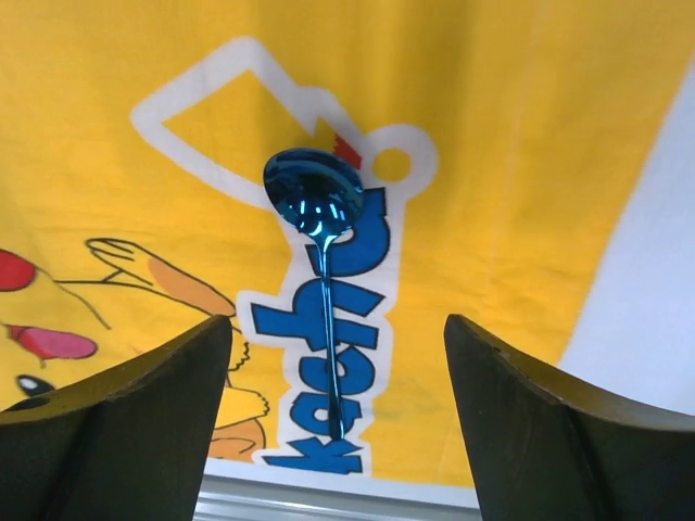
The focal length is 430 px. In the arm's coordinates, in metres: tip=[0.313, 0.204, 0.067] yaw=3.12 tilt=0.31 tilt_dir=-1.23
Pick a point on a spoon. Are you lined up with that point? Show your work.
Spoon: pixel (315, 190)
Spot straight below the gripper: (351, 245)
Gap right in the image ≈ -0.013 m
Gap up in the image ≈ 0.034 m
Image right, in the arm's axes = (cos(yaw), sin(yaw)) = (cos(3.12), sin(3.12)) = (-1.000, 0.022)
Image up, in the arm's axes = (-sin(yaw), cos(yaw)) = (-0.022, -1.000)
Move = gap right × image right + gap up × image up = -0.013 × (-1.000, 0.022) + 0.034 × (-0.022, -1.000) = (0.012, -0.034) m
New position = tip + move = (0.313, 0.204) + (0.012, -0.034) = (0.325, 0.170) m
Distance to move = √(0.012² + (-0.034)²) = 0.036 m
Lined up (within 0.02 m)? 0.036 ≥ 0.02, so no
